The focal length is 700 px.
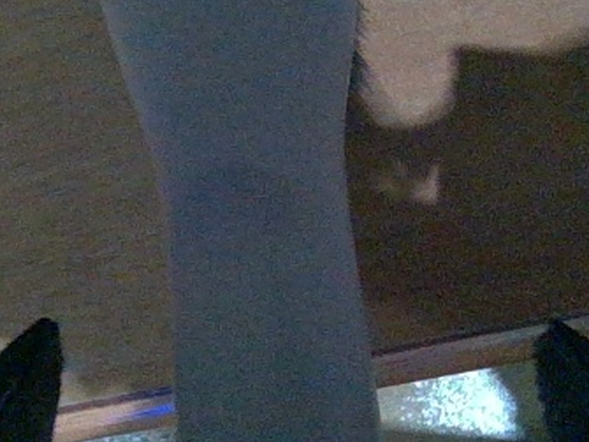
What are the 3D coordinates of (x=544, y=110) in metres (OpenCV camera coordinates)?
(0.047, -0.021, 0.136)

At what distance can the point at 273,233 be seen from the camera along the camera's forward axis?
8.8cm

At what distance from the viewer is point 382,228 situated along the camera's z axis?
142 mm

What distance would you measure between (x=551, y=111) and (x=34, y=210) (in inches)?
4.20

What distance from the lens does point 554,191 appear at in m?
0.137

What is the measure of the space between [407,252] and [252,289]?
61 millimetres

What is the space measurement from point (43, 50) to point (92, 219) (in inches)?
1.48

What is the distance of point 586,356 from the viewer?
3.73 inches

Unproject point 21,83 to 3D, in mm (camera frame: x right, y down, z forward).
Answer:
(-59, -30, 145)

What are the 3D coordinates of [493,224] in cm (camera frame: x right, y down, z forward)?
(3.8, 0.1, 13.9)

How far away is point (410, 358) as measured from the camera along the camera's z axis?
0.466 feet

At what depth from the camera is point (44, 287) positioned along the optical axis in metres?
0.148

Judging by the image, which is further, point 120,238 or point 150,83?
point 120,238

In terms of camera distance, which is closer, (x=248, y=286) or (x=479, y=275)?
(x=248, y=286)

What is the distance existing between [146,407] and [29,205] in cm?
5.0

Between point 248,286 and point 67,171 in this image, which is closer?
point 248,286

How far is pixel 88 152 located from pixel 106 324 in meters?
0.036

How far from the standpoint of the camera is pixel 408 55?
0.454 ft

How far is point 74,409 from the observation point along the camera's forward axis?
0.483ft

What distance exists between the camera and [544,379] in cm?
10.6
